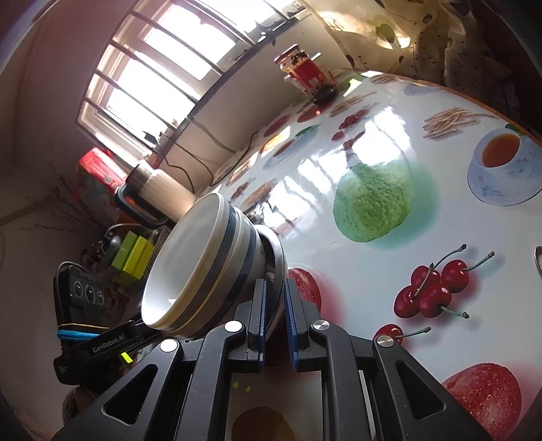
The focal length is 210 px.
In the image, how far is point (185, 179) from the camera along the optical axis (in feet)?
2.51

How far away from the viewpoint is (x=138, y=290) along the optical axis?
0.68m

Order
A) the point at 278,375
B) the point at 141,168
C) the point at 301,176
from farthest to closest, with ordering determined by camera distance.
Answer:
the point at 141,168 → the point at 301,176 → the point at 278,375

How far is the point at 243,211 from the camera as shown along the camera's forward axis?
1.063 feet

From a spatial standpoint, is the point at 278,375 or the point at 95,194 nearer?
the point at 278,375

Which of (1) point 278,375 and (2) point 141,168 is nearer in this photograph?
(1) point 278,375

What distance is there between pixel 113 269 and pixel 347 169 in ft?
2.56

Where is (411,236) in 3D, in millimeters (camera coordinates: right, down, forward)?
(90, 4, 112)

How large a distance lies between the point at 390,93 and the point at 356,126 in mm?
81

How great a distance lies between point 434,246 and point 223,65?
0.74 m

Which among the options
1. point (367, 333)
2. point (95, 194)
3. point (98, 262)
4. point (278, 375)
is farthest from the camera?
point (95, 194)

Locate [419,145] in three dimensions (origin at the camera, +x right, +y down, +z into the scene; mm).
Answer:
(131, -75, 137)

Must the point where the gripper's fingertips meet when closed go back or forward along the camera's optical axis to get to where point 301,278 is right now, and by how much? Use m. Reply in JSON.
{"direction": "forward", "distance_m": 0.035}

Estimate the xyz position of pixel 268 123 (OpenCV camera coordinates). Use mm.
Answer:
(-8, -333, 593)

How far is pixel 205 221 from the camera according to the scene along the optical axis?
0.564 ft

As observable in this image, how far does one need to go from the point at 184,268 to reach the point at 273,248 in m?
0.09

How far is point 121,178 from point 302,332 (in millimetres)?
933

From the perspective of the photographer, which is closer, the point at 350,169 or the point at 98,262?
the point at 350,169

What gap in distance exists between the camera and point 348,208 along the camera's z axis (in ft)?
0.55

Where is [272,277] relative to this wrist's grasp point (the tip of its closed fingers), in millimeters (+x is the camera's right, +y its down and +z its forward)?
(0, -7, 0)

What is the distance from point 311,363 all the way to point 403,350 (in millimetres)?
36

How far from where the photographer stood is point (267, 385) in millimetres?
123

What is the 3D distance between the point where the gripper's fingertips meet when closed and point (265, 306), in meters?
0.04

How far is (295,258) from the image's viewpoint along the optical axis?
18.4 centimetres

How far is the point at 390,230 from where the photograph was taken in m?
0.13

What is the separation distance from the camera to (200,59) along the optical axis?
0.49 meters

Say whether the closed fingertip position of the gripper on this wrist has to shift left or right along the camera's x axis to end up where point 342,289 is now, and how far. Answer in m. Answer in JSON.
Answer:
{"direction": "right", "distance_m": 0.048}
